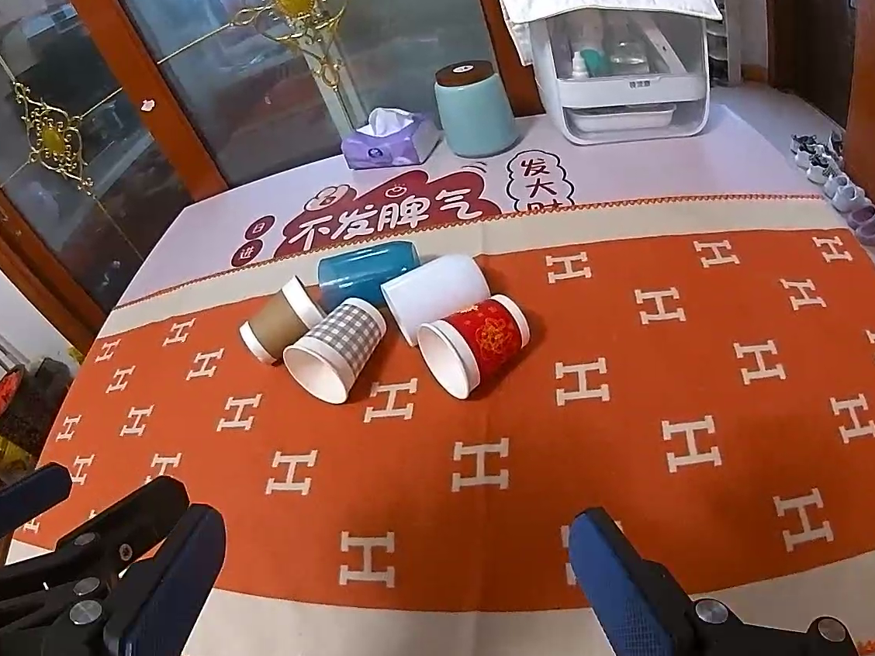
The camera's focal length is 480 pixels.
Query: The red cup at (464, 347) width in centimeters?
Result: 6.1
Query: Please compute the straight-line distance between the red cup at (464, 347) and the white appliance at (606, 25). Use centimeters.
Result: 53.7
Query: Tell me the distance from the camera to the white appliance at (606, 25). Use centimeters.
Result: 47.0
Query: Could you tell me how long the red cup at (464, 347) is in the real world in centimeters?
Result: 9.8
